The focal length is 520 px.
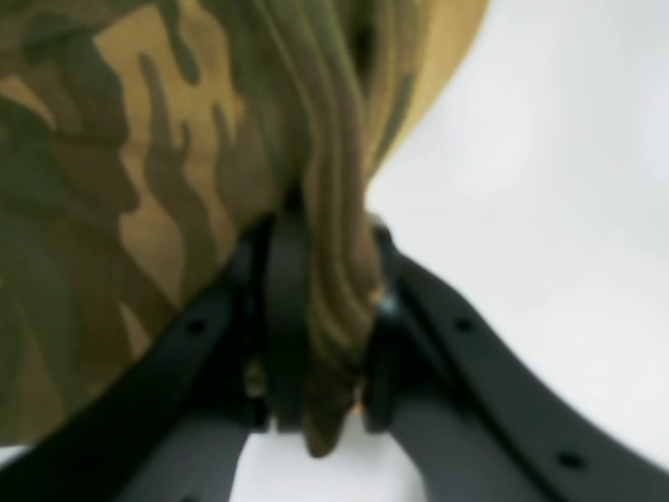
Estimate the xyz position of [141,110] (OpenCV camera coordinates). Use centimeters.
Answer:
(-4.2, -3.1, 11.6)

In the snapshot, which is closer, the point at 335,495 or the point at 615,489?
the point at 615,489

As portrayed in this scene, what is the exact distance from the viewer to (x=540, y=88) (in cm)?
11.5

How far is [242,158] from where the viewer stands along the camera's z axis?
11.2cm

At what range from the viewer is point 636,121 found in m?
0.11

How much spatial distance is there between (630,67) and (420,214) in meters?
0.05

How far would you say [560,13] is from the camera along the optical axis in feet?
0.38

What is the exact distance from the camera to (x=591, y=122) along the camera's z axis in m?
0.11

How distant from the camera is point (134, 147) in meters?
0.12

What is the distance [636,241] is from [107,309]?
0.377 ft

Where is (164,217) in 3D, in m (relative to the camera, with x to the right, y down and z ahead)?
(-0.038, -0.007, 0.116)

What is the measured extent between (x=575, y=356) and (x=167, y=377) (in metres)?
0.08

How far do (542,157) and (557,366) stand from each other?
45mm

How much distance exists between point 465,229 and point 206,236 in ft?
0.19

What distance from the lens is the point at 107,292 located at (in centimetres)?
11.7

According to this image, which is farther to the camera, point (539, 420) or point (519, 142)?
point (519, 142)

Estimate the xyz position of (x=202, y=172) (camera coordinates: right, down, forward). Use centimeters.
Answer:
(-2.9, -1.7, 11.4)

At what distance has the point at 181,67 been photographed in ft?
0.38

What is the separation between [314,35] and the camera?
0.331ft

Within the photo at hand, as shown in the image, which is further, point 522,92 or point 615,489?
point 522,92

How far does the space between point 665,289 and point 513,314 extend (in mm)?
30
